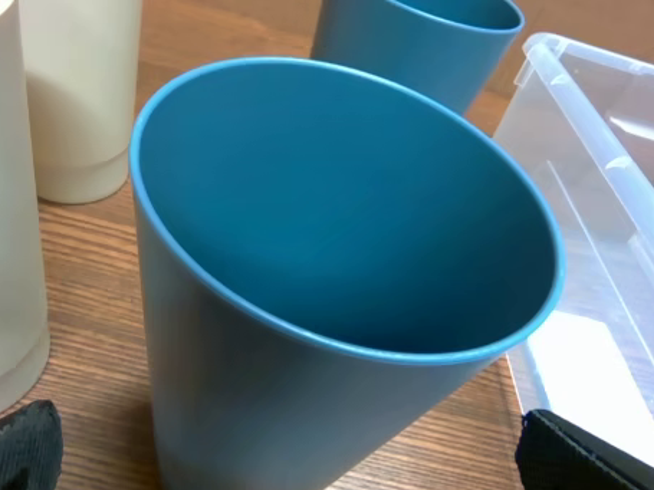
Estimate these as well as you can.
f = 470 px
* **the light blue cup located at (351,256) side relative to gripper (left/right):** Right.
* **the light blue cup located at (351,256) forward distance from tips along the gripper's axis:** 2.8 inches.
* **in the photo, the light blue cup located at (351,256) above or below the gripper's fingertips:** Above.
